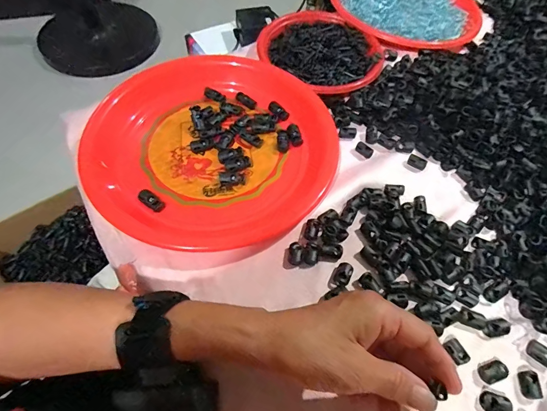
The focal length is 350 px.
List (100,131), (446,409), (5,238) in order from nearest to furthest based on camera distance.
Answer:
(446,409), (100,131), (5,238)

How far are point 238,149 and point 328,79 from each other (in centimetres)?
15.3

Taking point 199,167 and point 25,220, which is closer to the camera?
point 199,167

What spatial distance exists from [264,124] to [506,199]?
270 mm

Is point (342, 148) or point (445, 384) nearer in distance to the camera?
point (445, 384)

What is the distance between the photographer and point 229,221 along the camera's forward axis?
33.8 centimetres

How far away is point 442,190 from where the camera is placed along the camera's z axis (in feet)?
1.217

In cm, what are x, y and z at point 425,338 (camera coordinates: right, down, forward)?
(10.4, 9.1, 23.5)

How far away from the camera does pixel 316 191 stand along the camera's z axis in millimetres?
343

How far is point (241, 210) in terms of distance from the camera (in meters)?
0.346

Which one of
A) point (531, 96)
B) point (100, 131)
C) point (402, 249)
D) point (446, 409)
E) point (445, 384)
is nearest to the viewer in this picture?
point (445, 384)

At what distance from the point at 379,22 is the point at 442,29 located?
89 mm

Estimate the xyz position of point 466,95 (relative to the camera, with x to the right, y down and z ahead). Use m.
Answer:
(0.214, -0.121, 0.382)

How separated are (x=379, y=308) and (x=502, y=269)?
0.167 m

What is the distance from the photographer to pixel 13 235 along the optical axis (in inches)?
28.13

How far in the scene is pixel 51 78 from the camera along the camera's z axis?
122.3 cm

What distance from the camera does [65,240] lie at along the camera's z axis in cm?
70.6

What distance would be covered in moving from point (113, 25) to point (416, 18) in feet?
3.677

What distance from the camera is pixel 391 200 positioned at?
0.355 metres

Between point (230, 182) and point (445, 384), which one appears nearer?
point (445, 384)

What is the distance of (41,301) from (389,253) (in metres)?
0.279

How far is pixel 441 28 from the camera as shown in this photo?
48.3cm

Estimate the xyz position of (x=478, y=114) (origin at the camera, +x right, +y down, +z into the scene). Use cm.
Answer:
(22.6, -10.0, 37.9)
